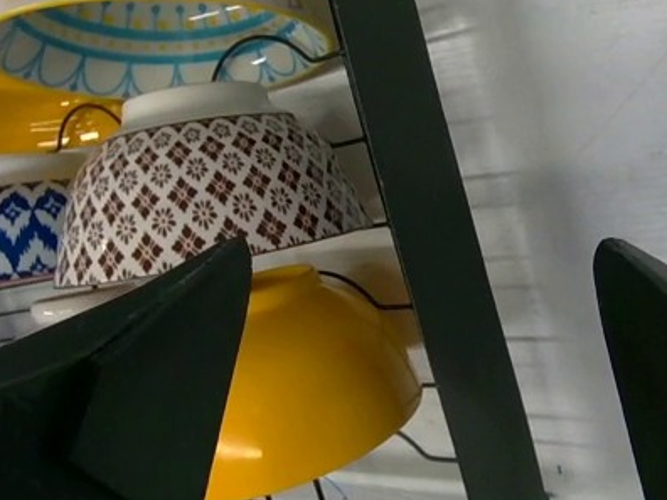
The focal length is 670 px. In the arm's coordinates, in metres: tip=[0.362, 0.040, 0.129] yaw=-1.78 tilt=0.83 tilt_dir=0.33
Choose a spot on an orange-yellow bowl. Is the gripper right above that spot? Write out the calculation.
Orange-yellow bowl: pixel (305, 382)
Spot straight below the gripper: (576, 168)
Offset right in the image ~ -0.062 m
Offset up in the image ~ -0.063 m
Image right, in the arm's axes = (cos(yaw), sin(yaw)) = (cos(-1.78), sin(-1.78)) = (-0.208, -0.978)
Image up, in the arm's axes = (-sin(yaw), cos(yaw)) = (0.978, -0.208)
Move = offset right * image right + offset up * image up = -0.062 * (-0.208, -0.978) + (-0.063) * (0.978, -0.208) = (-0.049, 0.074) m
New position = tip + move = (0.362, 0.040) + (-0.049, 0.074) = (0.313, 0.114) m
Length of the move = sqrt((-0.049)**2 + 0.074**2) = 0.089 m
Lined up (within 0.02 m)? 0.089 >= 0.02, so no
